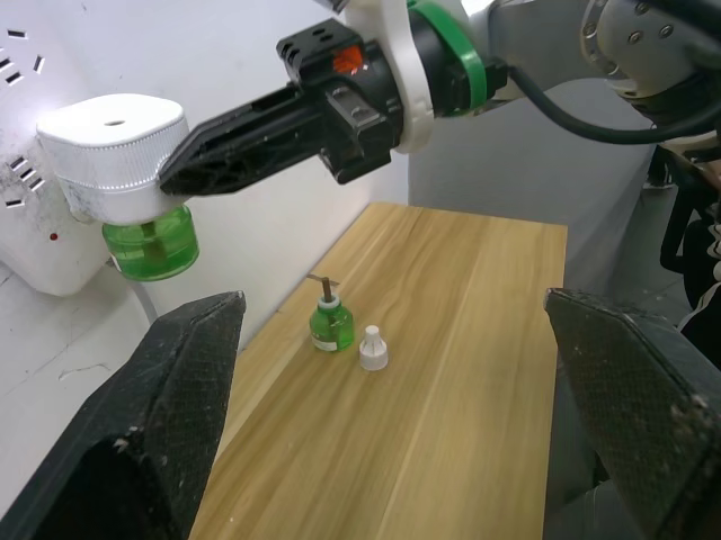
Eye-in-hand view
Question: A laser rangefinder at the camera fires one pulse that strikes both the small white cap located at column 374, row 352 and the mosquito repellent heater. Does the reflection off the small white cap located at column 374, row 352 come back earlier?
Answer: no

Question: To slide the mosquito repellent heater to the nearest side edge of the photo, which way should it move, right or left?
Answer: left

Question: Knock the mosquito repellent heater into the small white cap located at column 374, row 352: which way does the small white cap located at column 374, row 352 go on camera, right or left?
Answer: right

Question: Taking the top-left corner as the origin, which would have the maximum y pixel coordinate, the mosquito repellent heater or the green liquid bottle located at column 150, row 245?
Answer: the green liquid bottle

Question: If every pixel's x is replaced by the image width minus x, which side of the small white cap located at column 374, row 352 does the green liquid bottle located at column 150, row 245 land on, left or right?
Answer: right

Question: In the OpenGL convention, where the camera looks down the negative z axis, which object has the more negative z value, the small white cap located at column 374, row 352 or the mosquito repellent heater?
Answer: the small white cap

